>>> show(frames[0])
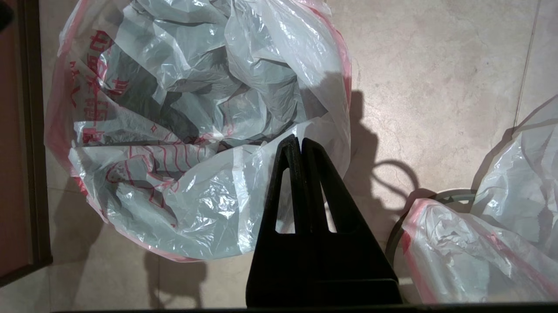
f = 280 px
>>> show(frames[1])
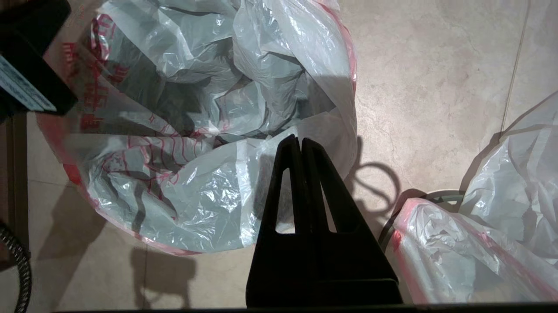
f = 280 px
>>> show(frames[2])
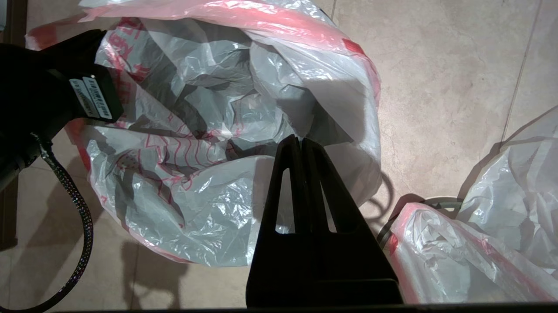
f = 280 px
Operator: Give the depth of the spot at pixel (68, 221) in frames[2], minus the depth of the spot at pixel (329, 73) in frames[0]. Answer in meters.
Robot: 0.43
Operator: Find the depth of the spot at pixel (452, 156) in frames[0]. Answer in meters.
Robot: 0.45
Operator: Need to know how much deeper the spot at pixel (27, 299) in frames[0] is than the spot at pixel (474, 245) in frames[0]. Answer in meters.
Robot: 0.35
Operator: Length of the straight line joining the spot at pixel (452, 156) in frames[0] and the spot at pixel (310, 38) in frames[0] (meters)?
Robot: 0.38
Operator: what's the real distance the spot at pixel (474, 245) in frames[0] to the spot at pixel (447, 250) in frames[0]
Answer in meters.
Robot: 0.07
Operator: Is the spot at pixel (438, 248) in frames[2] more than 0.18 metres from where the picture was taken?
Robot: yes
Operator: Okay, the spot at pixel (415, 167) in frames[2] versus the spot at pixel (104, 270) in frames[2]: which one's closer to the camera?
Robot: spot at pixel (415, 167) in frames[2]
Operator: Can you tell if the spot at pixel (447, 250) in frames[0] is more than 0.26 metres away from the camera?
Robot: yes
